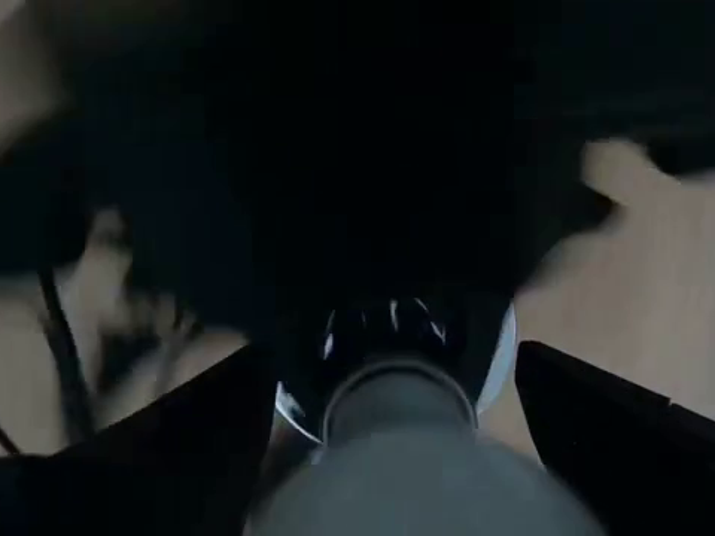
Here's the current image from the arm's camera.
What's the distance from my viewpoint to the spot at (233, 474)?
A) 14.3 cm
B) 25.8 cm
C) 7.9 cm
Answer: C)
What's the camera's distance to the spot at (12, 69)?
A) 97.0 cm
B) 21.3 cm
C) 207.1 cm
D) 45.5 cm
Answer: B)
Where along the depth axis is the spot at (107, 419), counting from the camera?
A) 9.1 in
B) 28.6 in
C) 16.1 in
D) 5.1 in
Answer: A)
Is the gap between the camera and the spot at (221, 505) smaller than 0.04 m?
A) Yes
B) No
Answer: B)
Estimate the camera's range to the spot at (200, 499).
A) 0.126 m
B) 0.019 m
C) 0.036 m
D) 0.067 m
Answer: D)
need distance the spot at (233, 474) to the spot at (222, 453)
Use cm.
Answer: 0.7 cm.
